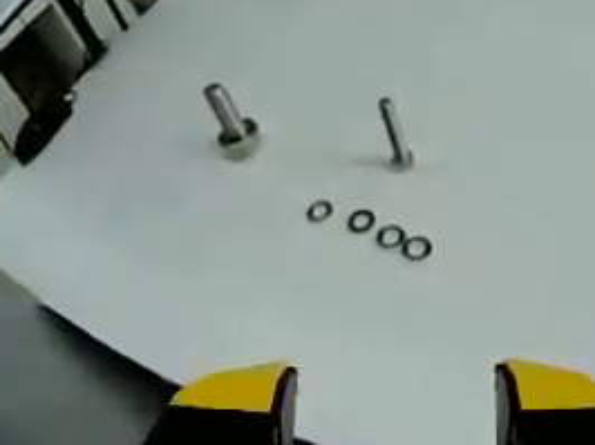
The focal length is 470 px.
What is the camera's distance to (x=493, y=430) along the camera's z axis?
0.212 m

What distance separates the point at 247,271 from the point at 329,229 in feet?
0.217

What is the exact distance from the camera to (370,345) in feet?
0.881

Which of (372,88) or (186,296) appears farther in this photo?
(372,88)

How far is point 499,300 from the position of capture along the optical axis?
25.2 cm

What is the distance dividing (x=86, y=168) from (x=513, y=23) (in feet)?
1.588

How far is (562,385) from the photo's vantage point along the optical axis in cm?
8.3

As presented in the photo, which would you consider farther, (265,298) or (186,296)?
(186,296)

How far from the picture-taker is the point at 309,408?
0.849 feet

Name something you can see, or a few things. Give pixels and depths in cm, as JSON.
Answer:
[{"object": "washers", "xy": [367, 226], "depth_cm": 31.8}, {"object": "thicker bolt", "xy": [229, 121], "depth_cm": 39.0}, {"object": "threaded stud", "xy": [394, 137], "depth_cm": 31.6}]

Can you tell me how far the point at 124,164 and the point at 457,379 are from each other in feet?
1.279

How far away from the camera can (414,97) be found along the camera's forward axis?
1.233ft

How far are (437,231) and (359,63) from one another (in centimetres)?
21.1

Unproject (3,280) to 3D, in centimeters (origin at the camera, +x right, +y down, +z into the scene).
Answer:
(-33.1, 7.5, 45.2)

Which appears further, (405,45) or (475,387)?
(405,45)

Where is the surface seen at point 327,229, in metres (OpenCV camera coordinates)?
(0.021, 0.005, 0.329)

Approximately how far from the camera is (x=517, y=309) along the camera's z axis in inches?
9.60

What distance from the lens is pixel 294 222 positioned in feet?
1.129
